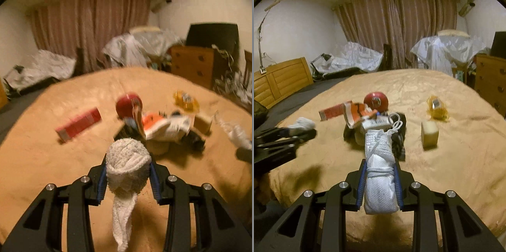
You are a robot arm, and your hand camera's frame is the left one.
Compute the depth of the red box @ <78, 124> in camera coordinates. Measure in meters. around 0.310 meters
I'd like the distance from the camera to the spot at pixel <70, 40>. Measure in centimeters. around 177.1 centimeters
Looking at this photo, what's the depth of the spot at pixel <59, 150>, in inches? around 10.2 inches
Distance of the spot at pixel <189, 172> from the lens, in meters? around 0.186 meters
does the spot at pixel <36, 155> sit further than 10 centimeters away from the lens yep
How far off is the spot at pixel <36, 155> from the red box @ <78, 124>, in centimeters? around 15.4 centimeters
